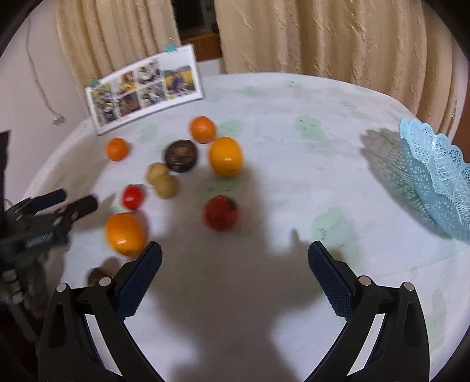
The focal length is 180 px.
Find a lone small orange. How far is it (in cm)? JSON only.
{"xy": [117, 149], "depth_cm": 23.7}
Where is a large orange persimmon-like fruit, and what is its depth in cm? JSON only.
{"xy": [225, 156], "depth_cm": 17.3}
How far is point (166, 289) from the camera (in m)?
0.12
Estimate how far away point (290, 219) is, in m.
0.15
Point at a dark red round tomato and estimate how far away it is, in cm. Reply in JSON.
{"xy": [220, 213], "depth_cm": 13.7}
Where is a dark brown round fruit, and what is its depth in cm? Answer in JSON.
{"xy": [180, 156], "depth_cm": 19.7}
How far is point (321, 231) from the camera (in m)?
0.14
